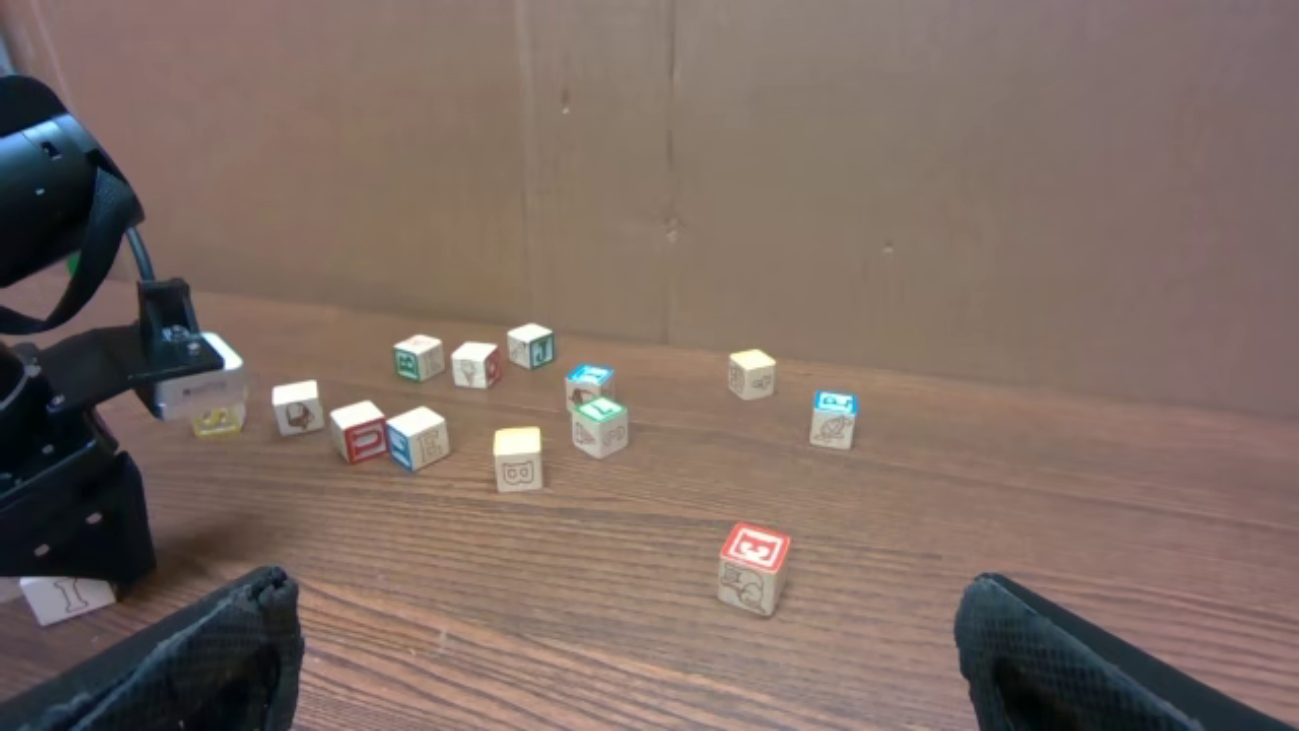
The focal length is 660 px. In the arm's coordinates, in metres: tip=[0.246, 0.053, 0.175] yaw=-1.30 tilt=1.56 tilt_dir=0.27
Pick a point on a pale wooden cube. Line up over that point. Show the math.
Pale wooden cube: pixel (756, 549)
Going straight down, the gripper lands: below the image
Gap right in the image ≈ 0.057 m
Gap up in the image ≈ 0.192 m
Image right, in the arm's axes = (cos(yaw), sin(yaw)) = (cos(-1.30), sin(-1.30)) = (0.267, -0.964)
Image up, in the arm's axes = (-sin(yaw), cos(yaw)) = (0.964, 0.267)
Move = gap right × image right + gap up × image up = 0.057 × (0.267, -0.964) + 0.192 × (0.964, 0.267) = (0.200, -0.004) m
Goal = tip + move = (0.246, 0.053) + (0.200, -0.004) = (0.446, 0.049) m
Length of the move = √(0.200² + (-0.004)²) = 0.200 m
Lined up before moving (within 0.02 m)? 0.200 ≥ 0.02, so no
